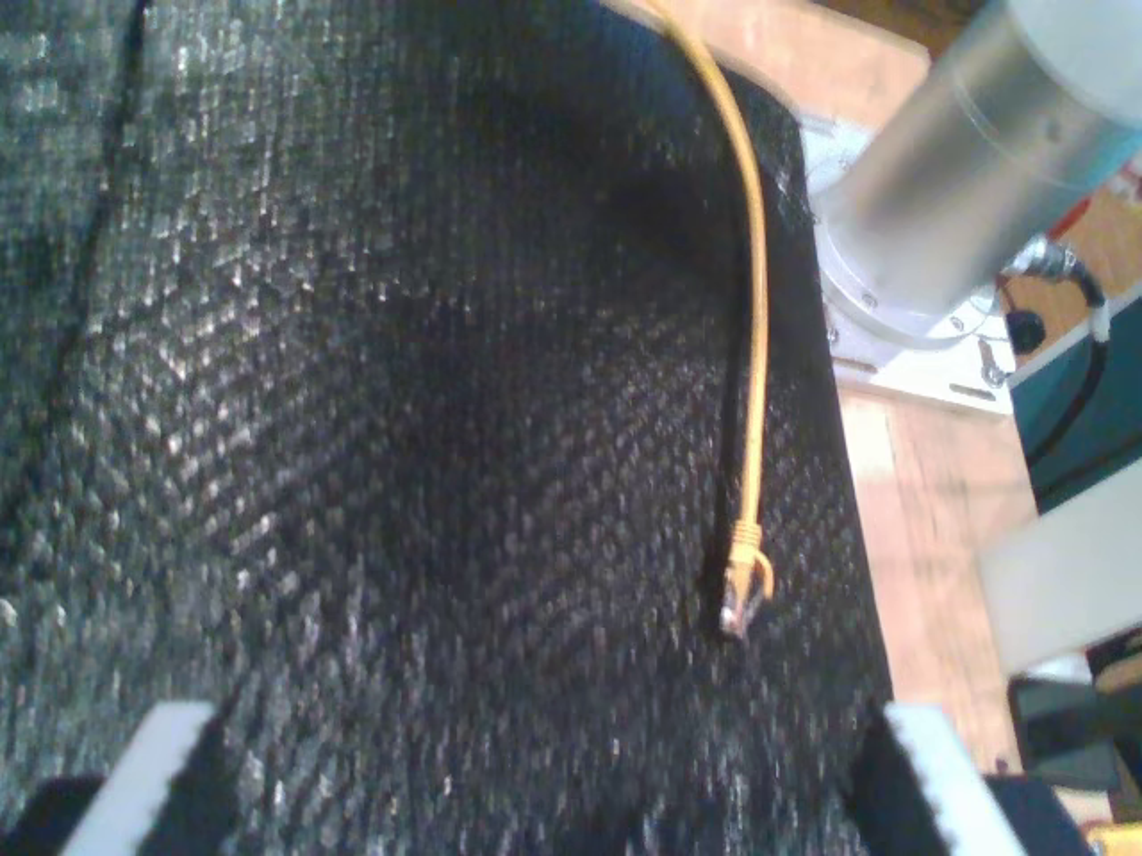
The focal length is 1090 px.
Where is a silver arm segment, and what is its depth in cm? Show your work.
Position in the image: (964, 161)
Edges: (928, 74), (1054, 222)
Size in the image = √((1054 - 928)² + (222 - 74)²) = 194 px
True size ≈ 9.4 cm
Depth = focal length × true size / size in the image = 1090 × 9.4 / 194 = 52.8 cm
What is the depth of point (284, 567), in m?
0.309
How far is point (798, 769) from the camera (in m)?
0.339
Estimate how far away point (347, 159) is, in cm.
39.7
